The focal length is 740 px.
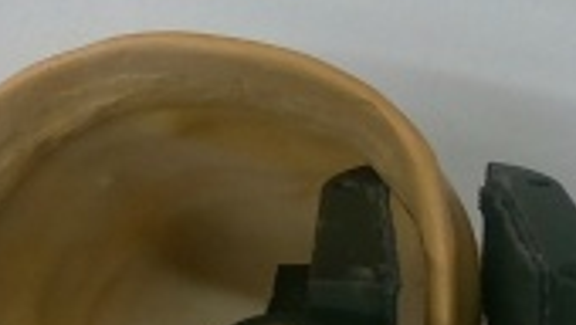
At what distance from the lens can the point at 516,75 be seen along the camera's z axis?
158mm

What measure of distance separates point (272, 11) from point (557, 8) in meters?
0.07

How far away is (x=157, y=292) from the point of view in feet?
0.51

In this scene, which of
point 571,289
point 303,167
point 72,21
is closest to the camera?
point 571,289

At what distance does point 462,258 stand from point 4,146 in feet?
0.25

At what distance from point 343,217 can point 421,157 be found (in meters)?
0.01

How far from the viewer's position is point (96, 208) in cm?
14.0

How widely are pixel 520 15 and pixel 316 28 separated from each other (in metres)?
0.05

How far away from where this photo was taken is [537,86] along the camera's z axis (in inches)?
6.11

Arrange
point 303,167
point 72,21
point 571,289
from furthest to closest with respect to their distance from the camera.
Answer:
1. point 72,21
2. point 303,167
3. point 571,289

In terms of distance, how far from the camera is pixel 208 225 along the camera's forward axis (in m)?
0.15

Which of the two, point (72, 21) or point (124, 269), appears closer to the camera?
point (124, 269)

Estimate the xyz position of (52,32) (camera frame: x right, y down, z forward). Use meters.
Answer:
(-0.064, -0.036, 0.212)

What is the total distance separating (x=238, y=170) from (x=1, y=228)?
43 millimetres

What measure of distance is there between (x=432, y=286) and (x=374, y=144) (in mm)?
28

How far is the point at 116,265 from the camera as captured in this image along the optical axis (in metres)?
0.15

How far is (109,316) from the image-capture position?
0.490 ft

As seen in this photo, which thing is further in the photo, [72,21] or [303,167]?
[72,21]

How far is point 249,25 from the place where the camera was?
0.19 meters

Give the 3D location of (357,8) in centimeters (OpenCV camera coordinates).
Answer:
(1.7, -3.7, 17.9)

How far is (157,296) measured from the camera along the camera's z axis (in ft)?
0.51

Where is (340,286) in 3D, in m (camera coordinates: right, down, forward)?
(0.006, 0.013, 0.076)
